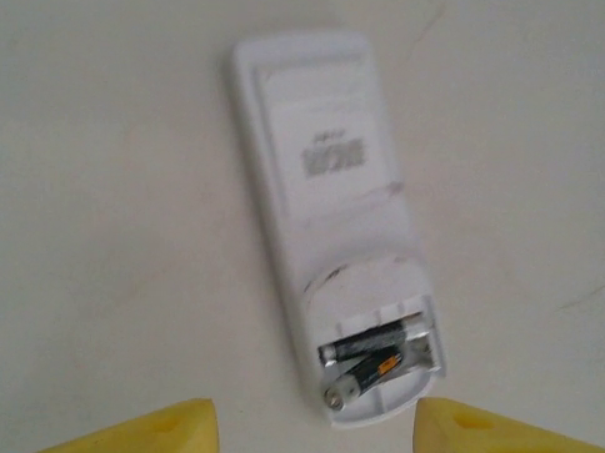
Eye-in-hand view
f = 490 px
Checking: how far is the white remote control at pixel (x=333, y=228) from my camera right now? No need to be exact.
18 centimeters or so.

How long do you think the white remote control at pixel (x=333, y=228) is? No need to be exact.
Looks like 15 centimeters.

